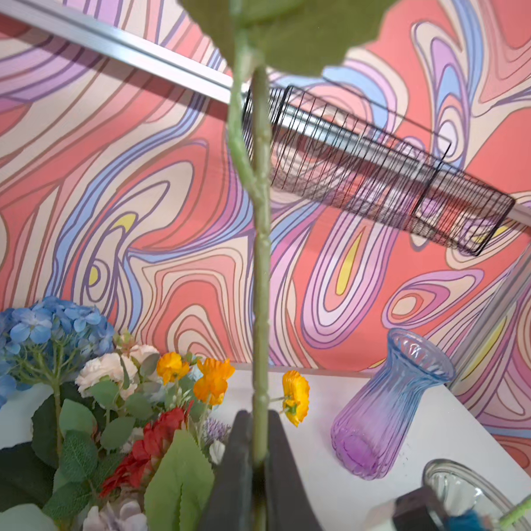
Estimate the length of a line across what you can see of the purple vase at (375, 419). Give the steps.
Physical size: about 23.4 cm
Edges: (344, 466), (429, 342)
Apparent size = sqrt((429 - 344)^2 + (466 - 342)^2) = 150 px
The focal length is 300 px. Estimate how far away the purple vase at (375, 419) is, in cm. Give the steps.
Depth = focal length * physical size / apparent size = 300 * 23.4 / 150 = 46.8 cm
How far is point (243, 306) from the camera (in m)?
0.604
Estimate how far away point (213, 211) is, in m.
0.514
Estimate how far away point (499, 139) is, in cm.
59.2
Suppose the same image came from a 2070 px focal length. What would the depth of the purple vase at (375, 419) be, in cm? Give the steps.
Depth = focal length * physical size / apparent size = 2070 * 23.4 / 150 = 322.9 cm
